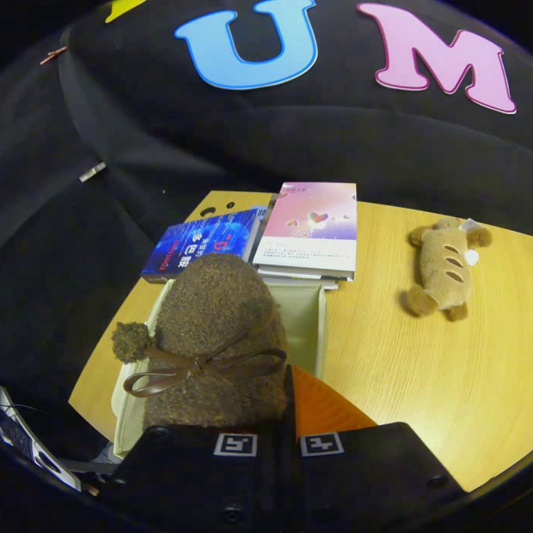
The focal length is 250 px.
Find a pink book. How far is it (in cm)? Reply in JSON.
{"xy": [308, 243], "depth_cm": 39.5}
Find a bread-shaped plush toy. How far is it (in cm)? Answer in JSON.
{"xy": [444, 240], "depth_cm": 37.9}
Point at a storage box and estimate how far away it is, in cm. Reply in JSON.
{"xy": [301, 300], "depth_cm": 28.1}
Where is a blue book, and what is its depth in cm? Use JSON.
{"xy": [220, 233], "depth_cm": 50.7}
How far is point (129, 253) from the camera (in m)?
0.882
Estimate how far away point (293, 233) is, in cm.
41.8
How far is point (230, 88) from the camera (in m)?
0.449
